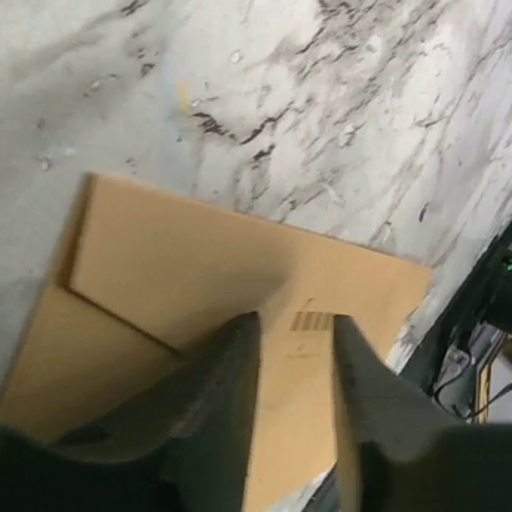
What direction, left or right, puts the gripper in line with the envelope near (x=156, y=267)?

left

